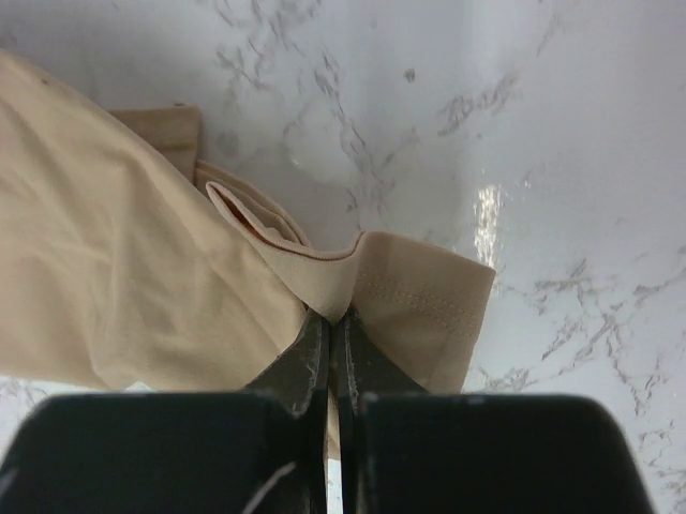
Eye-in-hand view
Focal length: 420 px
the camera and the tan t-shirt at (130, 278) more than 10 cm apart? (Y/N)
Y.
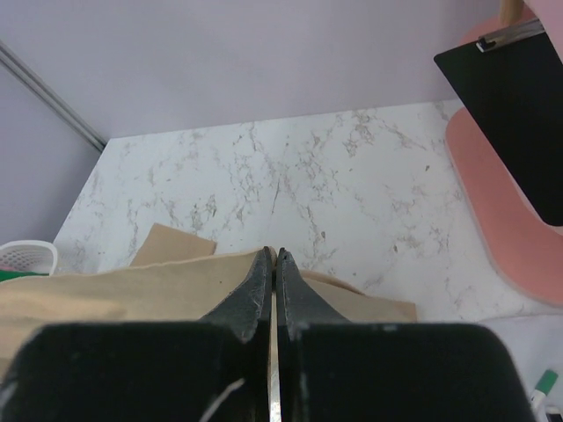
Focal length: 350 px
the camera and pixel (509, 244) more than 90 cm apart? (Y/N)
N.
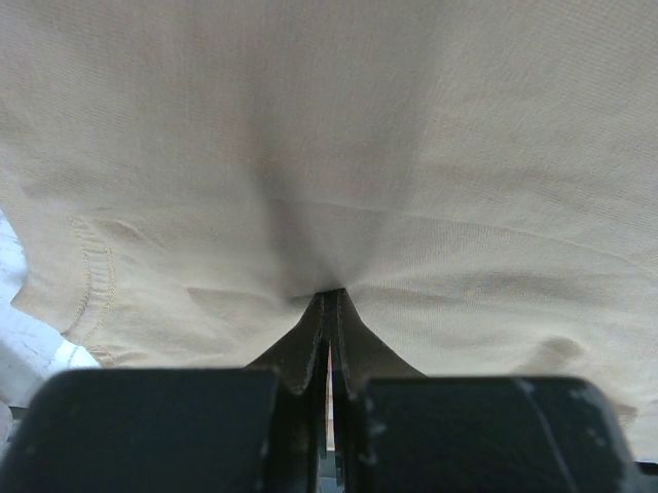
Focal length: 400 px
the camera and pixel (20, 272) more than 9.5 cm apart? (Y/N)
Y.
